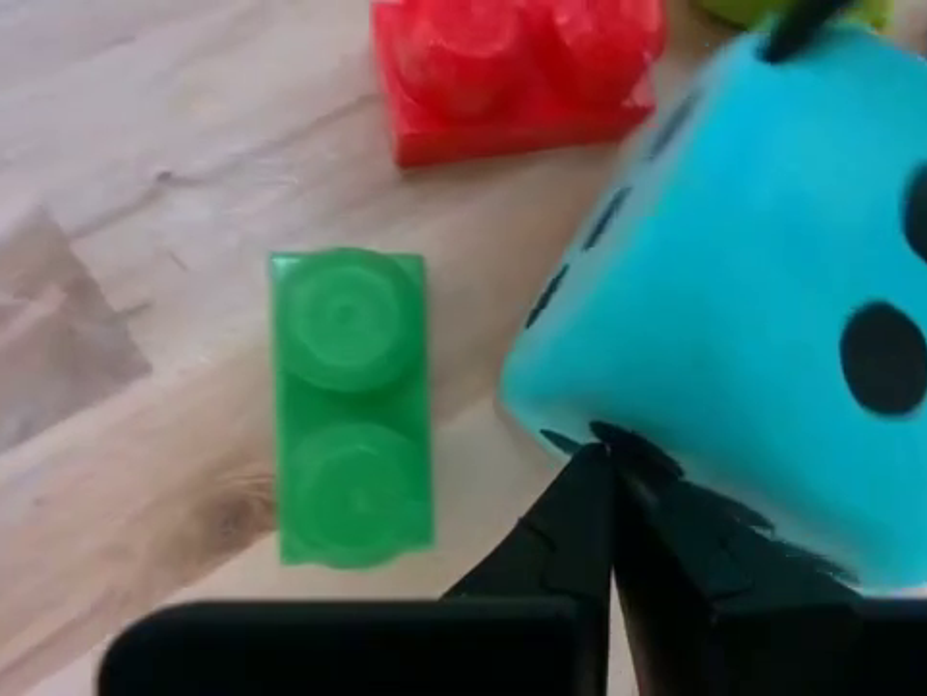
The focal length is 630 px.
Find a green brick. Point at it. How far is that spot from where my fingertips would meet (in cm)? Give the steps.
Where the fingertips would meet: pixel (616, 463), depth ~ 11.0 cm
Green brick: pixel (354, 492), depth ~ 11.1 cm
Ahead = object depth - fingertip depth = 11.1 - 11.0 = 0.1 cm
Right of the fingertips ~ -4.6 cm
Down from the fingertips ~ 0.5 cm
Straight-line distance = sqrt(ahead**2 + right**2 + down**2) = sqrt(0.1**2 + (-4.6)**2 + 0.5**2) = 4.6 cm
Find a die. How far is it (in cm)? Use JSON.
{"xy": [806, 316], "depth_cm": 9.8}
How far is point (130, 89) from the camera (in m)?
0.136
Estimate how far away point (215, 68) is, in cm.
14.1
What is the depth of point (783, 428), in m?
0.098
